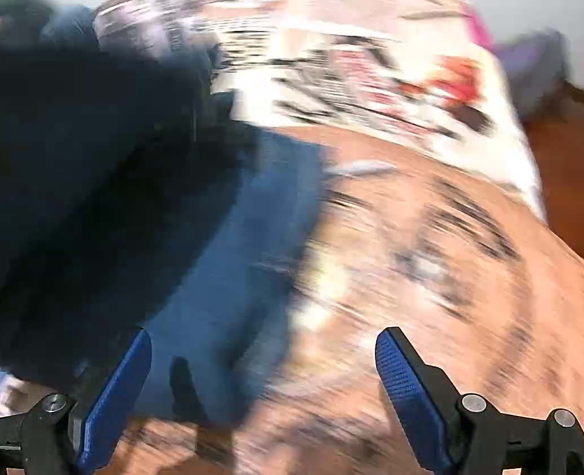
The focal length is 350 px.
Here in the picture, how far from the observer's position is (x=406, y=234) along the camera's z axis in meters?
0.195

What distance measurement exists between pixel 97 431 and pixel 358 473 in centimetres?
11.4

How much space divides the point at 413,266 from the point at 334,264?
0.045 m

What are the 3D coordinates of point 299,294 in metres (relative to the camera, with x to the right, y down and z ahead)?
(0.004, 0.031, 0.185)

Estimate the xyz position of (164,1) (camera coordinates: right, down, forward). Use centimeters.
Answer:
(-22.1, -43.6, 49.6)

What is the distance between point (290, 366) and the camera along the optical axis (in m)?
0.161

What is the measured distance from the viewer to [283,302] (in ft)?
0.592

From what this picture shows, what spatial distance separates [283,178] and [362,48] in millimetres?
375

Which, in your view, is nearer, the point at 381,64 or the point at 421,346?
the point at 421,346

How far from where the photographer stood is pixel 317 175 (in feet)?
0.706

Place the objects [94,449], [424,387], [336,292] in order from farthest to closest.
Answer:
[336,292] > [424,387] > [94,449]

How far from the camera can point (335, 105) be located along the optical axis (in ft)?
1.165

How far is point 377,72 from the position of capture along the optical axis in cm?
43.3

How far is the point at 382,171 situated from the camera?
220 mm

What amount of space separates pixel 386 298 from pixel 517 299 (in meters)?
0.088

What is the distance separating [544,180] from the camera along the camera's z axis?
36.51 inches

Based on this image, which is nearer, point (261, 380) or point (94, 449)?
point (94, 449)
